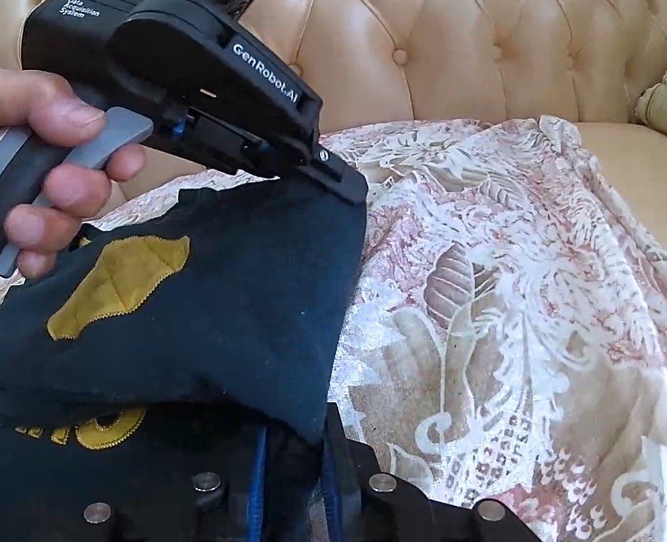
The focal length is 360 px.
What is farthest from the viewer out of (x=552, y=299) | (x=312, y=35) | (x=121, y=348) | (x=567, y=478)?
(x=312, y=35)

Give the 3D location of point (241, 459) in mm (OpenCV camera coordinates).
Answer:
(-22, 47, 79)

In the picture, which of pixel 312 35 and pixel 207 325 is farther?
pixel 312 35

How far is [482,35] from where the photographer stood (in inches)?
13.13

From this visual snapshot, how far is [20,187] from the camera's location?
90 millimetres

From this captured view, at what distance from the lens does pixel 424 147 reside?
0.304 metres

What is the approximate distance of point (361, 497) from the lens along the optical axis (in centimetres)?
6.9

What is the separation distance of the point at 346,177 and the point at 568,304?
131mm

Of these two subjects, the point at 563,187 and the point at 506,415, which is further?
the point at 563,187

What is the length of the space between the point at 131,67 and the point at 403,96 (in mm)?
373

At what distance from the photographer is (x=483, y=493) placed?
92 mm

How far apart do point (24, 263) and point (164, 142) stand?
7.9cm

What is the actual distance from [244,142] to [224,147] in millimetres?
12

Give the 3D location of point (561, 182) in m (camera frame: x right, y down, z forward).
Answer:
(0.174, -0.072, 0.229)

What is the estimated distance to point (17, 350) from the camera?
0.430ft

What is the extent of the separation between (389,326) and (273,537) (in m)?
0.097

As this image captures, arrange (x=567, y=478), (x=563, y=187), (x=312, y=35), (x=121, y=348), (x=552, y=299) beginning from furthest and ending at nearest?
1. (x=312, y=35)
2. (x=563, y=187)
3. (x=552, y=299)
4. (x=121, y=348)
5. (x=567, y=478)

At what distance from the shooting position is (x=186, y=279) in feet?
0.453

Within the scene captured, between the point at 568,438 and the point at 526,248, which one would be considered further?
the point at 526,248

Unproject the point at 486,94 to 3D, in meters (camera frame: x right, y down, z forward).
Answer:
(0.200, -0.231, 0.392)

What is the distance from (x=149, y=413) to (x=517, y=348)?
150 millimetres

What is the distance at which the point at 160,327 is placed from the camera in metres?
0.118

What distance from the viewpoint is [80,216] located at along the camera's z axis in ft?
0.379
